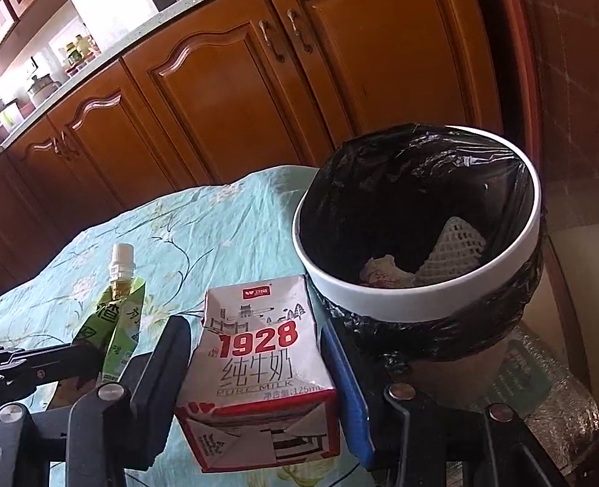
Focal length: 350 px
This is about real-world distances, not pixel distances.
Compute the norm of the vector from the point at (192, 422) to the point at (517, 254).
about 195 mm
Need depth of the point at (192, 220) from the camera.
about 433 mm
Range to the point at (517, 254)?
about 185 mm
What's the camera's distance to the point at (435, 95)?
about 747 mm
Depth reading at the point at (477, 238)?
about 323 mm
